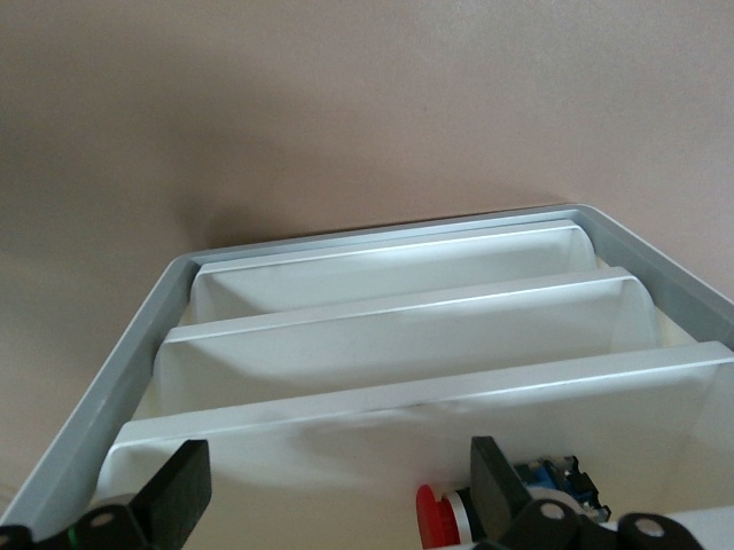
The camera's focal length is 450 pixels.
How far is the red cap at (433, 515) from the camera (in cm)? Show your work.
True span ≈ 1.6 cm
Edges: (417, 519), (452, 512)
Span in pixels = √((452 - 417)² + (519 - 512)²) = 36 px
Depth = focal length × true span / span in pixels = 450 × 1.6 / 36 = 20.0 cm
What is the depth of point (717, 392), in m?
0.175
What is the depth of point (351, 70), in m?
0.252
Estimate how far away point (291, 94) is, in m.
0.258
